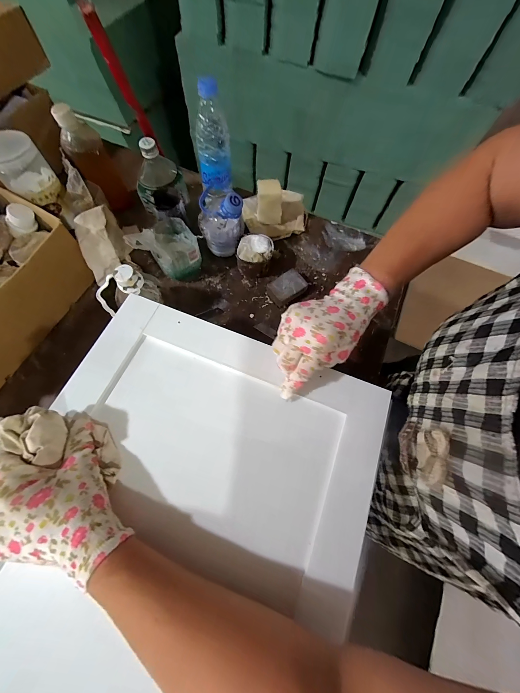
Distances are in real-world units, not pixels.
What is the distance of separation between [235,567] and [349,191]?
1.209m

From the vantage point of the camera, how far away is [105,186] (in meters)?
0.502

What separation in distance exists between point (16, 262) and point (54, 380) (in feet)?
0.660

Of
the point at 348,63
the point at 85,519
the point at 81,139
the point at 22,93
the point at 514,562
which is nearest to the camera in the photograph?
the point at 514,562

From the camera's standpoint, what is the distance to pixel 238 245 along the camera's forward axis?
475 mm

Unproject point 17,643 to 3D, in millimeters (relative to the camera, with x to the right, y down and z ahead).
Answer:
(-368, 451, 381)

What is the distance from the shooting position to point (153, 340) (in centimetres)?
31.2

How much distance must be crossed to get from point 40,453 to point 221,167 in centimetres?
52.8

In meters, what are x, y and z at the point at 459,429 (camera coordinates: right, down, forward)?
(0.153, 0.064, 0.192)

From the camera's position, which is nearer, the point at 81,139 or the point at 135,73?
the point at 81,139

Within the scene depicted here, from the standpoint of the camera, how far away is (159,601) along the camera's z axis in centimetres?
18.5

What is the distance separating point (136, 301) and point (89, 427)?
15.8 cm

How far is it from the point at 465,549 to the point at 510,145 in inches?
13.68

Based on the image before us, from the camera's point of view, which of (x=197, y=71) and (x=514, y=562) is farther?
(x=197, y=71)

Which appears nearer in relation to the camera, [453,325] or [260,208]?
[453,325]

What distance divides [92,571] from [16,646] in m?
0.415

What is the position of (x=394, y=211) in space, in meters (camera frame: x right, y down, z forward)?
(0.498, -0.502, 0.929)

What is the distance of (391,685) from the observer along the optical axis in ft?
0.494

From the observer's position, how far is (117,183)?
0.517 metres

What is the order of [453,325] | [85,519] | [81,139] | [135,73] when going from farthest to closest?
[135,73] → [81,139] → [453,325] → [85,519]

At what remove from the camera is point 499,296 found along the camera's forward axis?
0.742 feet

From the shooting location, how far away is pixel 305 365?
9.94 inches

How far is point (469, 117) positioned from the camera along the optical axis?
27.60 inches
